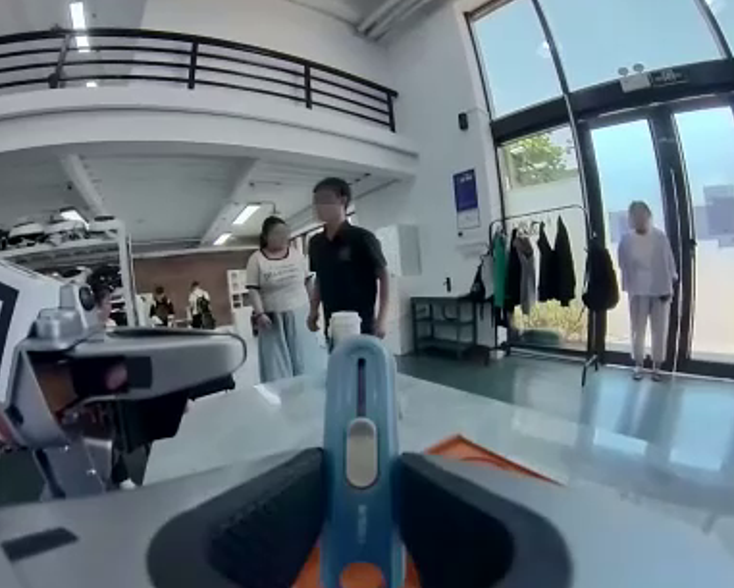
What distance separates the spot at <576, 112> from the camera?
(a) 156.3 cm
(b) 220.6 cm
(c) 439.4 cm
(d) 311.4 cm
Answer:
b
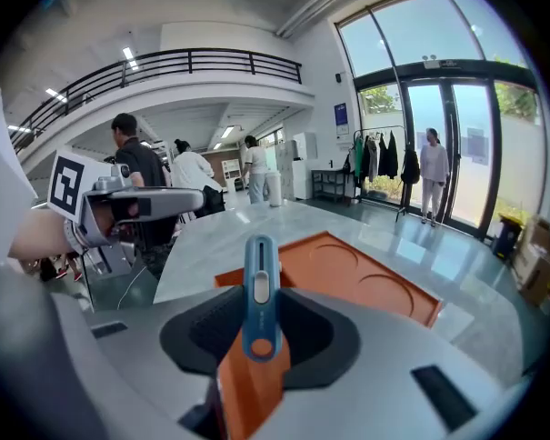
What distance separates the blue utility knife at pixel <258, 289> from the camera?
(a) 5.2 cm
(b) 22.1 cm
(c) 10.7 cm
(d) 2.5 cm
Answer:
c
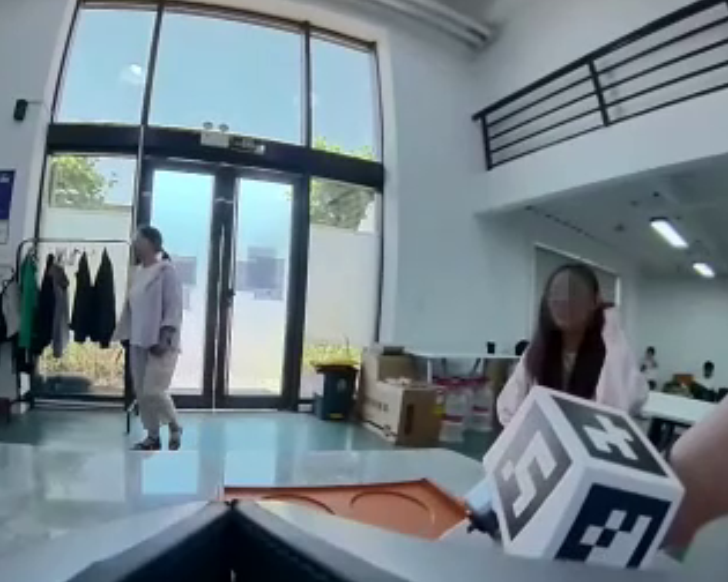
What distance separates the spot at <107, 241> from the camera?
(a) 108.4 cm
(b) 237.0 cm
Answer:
b
